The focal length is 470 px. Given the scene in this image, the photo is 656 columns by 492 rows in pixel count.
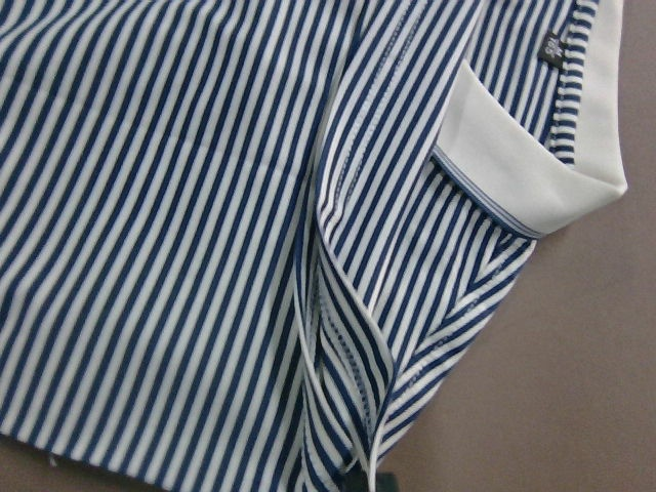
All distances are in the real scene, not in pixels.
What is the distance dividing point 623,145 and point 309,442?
0.204 meters

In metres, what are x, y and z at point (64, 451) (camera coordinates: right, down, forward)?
(-0.094, 0.073, 0.167)

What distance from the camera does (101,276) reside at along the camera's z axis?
17.8 centimetres

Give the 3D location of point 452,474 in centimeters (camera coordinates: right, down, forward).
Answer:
(4.9, 9.2, 19.0)

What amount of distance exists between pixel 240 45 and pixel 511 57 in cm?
12.8

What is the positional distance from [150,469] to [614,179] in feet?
0.737

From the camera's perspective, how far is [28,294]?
6.73 inches

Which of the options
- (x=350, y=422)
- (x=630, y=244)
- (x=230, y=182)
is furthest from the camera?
(x=630, y=244)

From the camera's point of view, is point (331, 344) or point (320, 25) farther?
point (320, 25)

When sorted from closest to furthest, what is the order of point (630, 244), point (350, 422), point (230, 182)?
point (350, 422) < point (230, 182) < point (630, 244)

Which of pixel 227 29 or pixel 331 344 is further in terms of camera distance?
pixel 227 29

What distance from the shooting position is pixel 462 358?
199 millimetres

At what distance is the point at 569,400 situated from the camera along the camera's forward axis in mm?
204

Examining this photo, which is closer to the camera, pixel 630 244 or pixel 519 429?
pixel 519 429

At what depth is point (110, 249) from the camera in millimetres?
181

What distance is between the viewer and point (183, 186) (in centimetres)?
19.0

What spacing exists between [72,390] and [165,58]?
0.435 feet

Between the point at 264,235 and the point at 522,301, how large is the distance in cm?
11.6

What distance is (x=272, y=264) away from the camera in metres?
0.190

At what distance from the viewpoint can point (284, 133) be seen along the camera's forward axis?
0.199 meters

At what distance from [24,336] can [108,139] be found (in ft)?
0.262

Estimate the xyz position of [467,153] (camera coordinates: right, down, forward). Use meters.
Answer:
(0.061, -0.040, 0.210)

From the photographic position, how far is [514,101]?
22.2 centimetres
